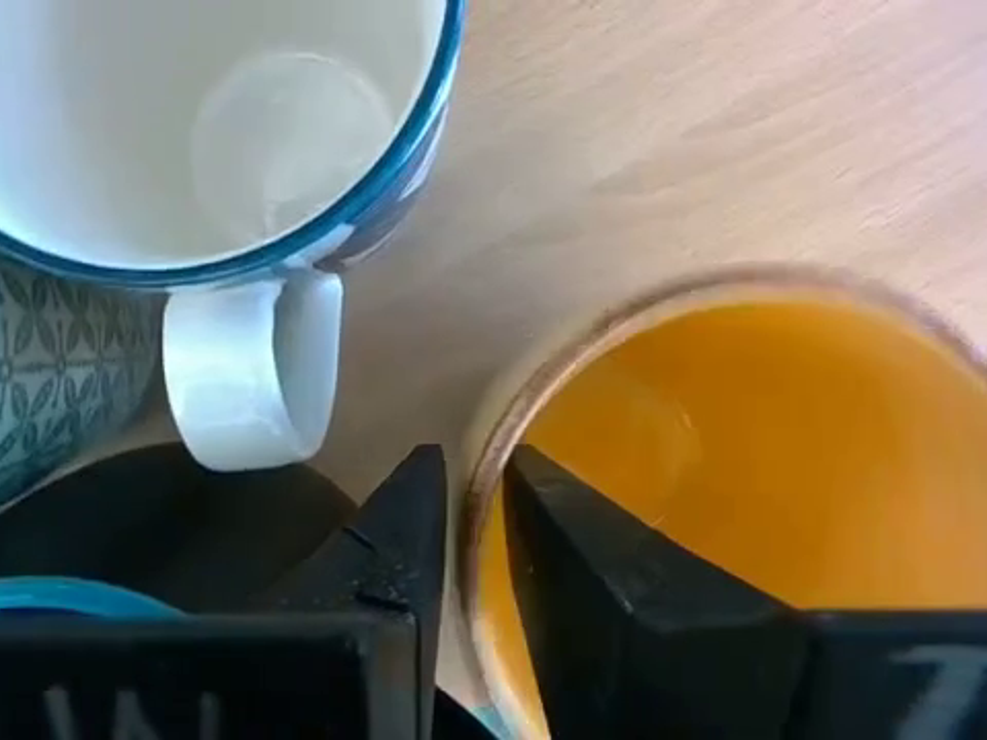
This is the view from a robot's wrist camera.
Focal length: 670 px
(1) Report fingertip-to-orange mug near (x=778, y=494) range.
[A] 174 mm
[B] 374 mm
[C] 81 mm
Solution: [C] 81 mm
